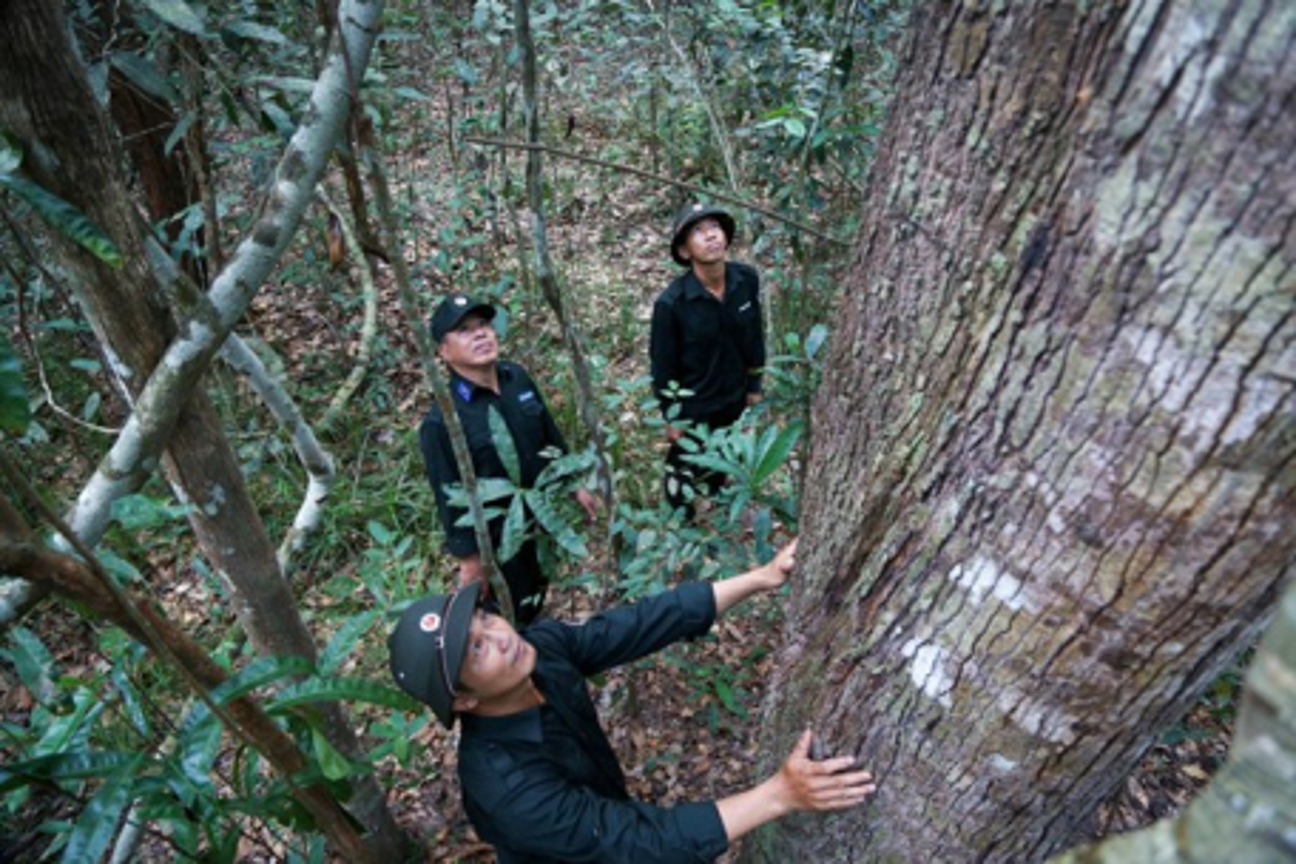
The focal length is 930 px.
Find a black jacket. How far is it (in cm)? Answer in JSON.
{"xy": [481, 441], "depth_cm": 315.7}
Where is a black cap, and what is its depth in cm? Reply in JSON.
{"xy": [433, 649], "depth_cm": 204.3}
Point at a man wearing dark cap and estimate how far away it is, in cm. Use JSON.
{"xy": [473, 413], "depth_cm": 321.9}
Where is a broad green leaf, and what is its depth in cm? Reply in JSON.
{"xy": [339, 694], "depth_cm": 179.8}
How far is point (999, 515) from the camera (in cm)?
136.8
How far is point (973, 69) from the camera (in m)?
1.290
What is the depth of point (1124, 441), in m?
1.226
